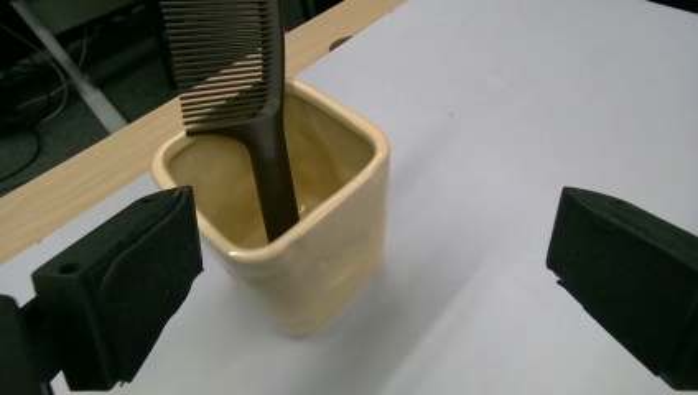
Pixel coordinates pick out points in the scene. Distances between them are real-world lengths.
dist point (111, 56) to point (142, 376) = 1758 mm
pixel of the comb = (239, 99)
